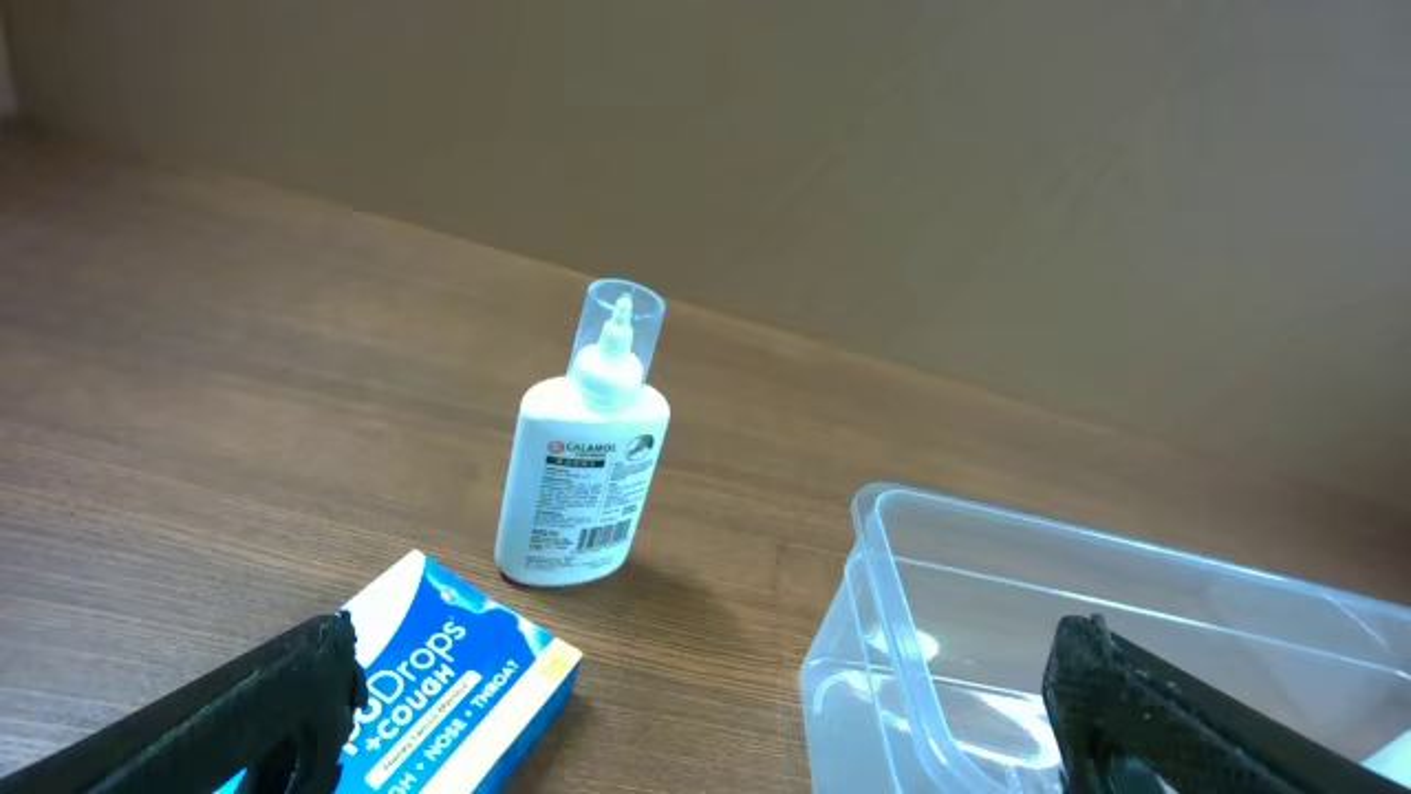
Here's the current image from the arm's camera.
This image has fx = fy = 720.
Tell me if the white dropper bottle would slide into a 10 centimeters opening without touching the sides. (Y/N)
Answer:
Y
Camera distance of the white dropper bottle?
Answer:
28.1 centimeters
